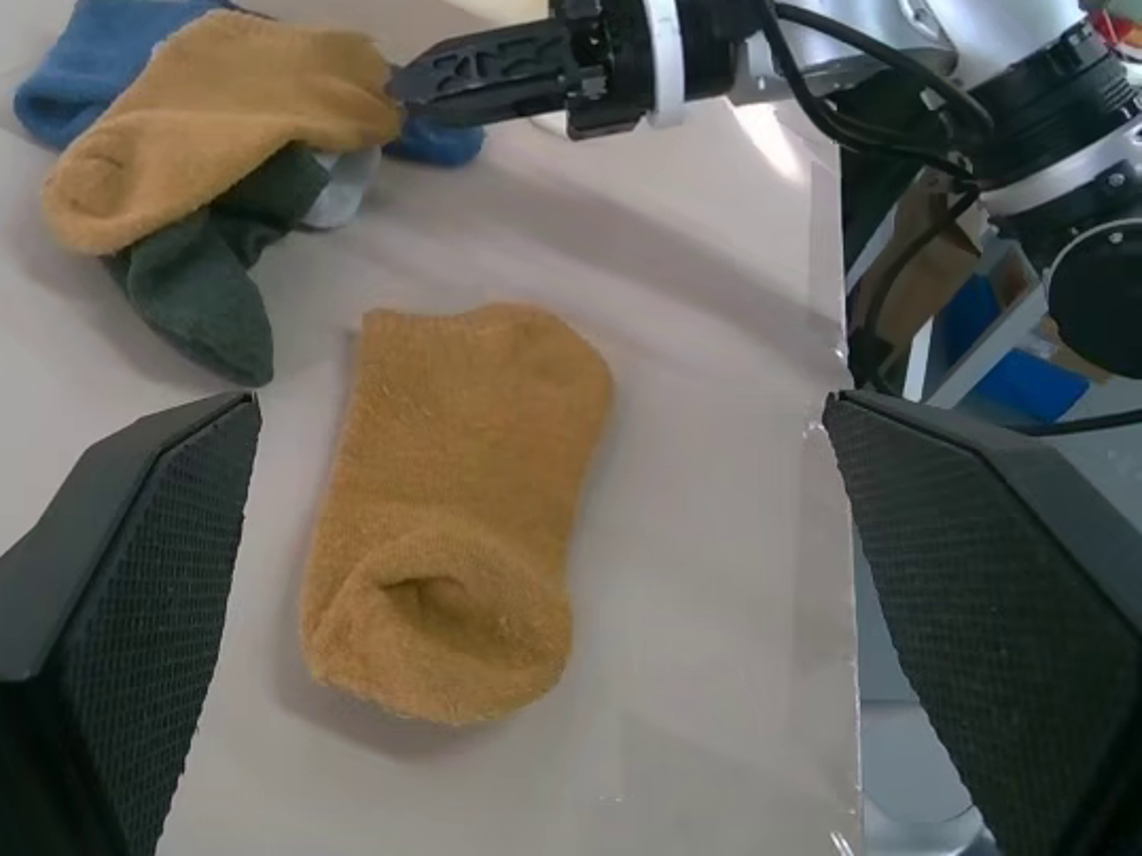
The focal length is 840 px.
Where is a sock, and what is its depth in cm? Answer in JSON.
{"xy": [437, 617], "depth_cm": 21.3}
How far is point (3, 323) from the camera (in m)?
0.257
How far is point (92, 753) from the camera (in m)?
0.061
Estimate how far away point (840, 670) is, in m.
0.255
